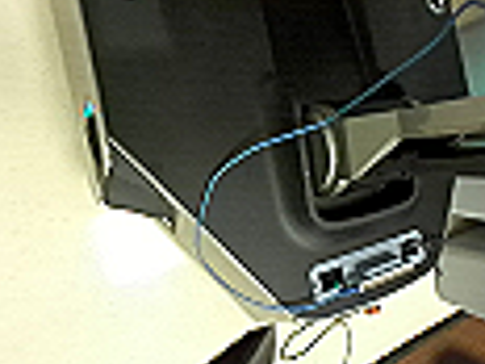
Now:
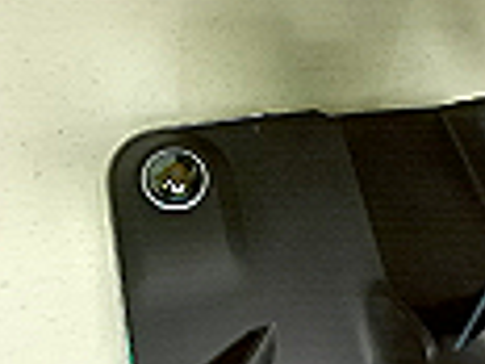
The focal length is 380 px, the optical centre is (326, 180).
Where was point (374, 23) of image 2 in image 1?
out of view
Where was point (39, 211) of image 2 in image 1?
out of view
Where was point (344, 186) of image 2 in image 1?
[252, 2]
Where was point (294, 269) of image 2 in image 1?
[212, 51]
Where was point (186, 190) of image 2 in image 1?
out of view
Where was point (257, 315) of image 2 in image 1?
[185, 75]
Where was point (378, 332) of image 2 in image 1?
[267, 99]
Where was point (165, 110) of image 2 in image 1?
out of view
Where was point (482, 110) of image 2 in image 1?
out of view
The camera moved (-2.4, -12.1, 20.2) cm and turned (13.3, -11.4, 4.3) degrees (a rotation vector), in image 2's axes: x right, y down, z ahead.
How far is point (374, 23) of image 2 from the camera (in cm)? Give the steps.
Same point in image 1: out of view, so can't triangulate
Estimated depth ≈ 82.8 cm
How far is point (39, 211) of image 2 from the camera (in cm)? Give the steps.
Same point in image 1: out of view, so can't triangulate
Estimated depth ≈ 54.0 cm
